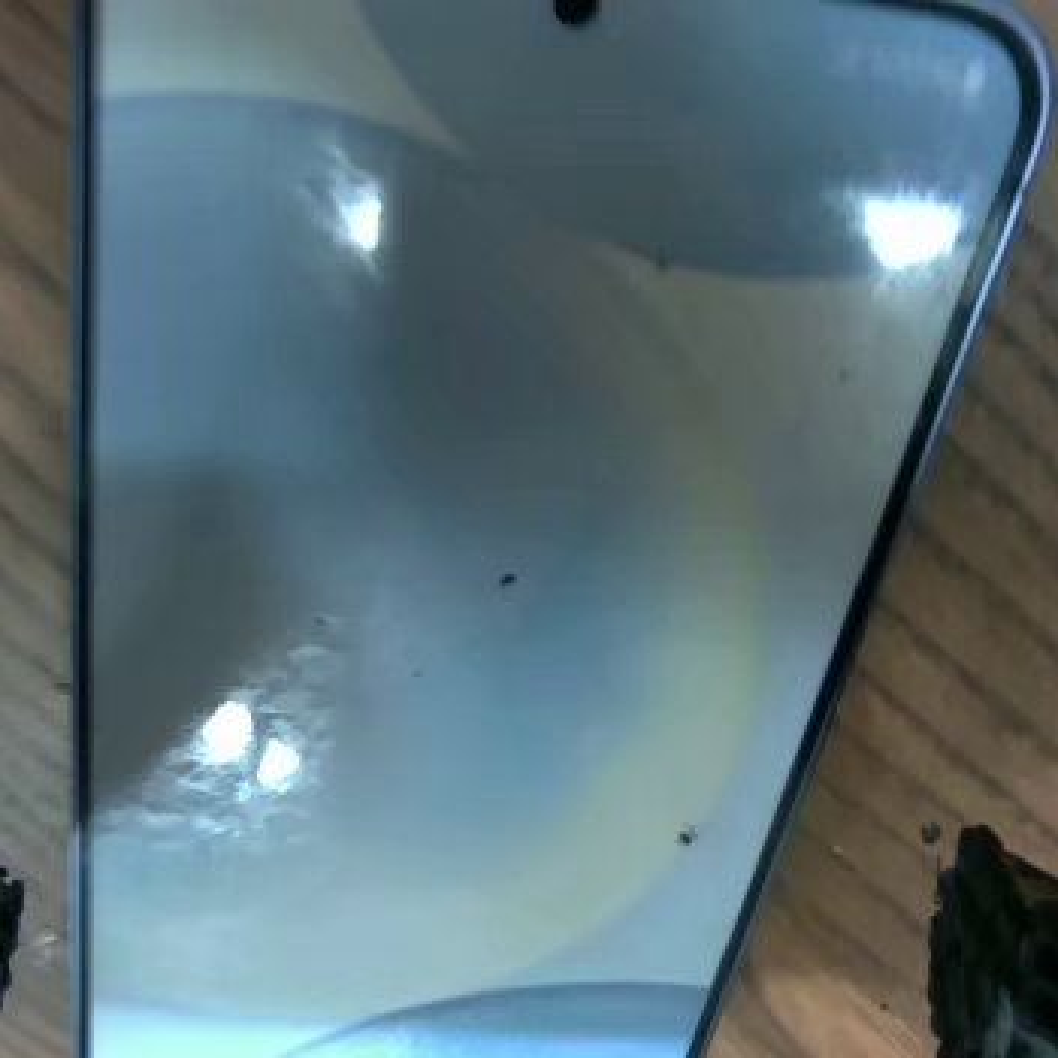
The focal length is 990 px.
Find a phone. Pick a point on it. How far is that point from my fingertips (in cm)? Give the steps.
Where the fingertips would meet: at (473, 895), depth ≈ 9.5 cm
Phone: at (536, 258), depth ≈ 8.2 cm
Ahead = object depth - fingertip depth = 8.2 - 9.5 = -1.3 cm
Right of the fingertips ≈ 0.5 cm
Down from the fingertips ≈ -5.8 cm
Total distance = sqrt(ahead^2 + right^2 + down^2) = sqrt((-1.3)^2 + 0.5^2 + (-5.8)^2) = 6.0 cm
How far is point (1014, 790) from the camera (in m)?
0.113
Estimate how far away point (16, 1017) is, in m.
0.128
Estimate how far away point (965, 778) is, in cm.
11.2
